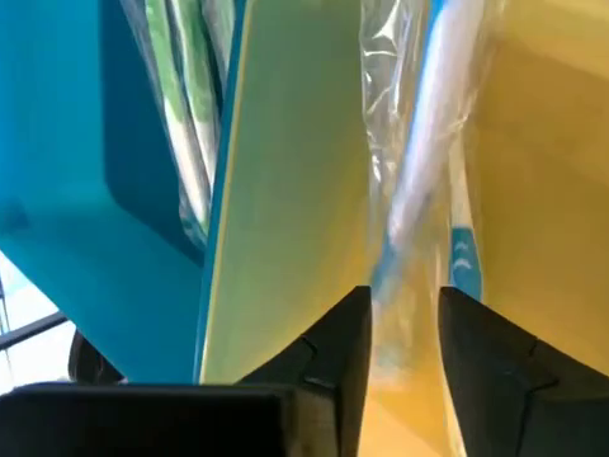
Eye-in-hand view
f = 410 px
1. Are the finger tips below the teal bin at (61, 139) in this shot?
Yes.
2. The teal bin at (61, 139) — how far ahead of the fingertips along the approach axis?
Roughly 14.8 cm.
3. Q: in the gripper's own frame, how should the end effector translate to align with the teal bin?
19.1 cm left; 2.5 cm up.
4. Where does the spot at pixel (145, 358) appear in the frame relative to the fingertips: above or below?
Below.
